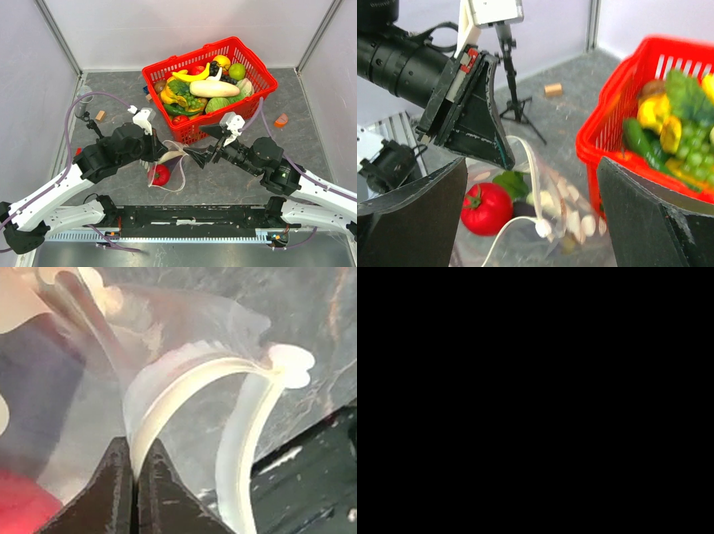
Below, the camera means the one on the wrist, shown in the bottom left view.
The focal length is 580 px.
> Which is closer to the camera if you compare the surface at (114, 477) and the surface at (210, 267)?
the surface at (114, 477)
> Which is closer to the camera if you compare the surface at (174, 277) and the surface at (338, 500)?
the surface at (174, 277)
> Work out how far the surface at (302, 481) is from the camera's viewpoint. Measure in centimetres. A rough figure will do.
around 48 centimeters
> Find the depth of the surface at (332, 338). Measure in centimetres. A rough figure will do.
around 50 centimeters
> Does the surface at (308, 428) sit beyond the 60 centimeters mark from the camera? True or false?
false
